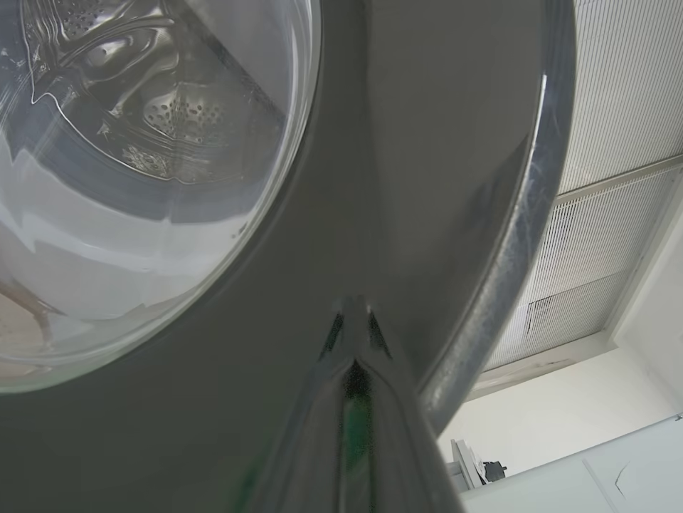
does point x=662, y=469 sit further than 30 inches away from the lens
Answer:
Yep.
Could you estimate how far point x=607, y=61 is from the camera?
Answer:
48.5 inches.
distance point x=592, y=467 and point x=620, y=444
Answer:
5.1 inches.
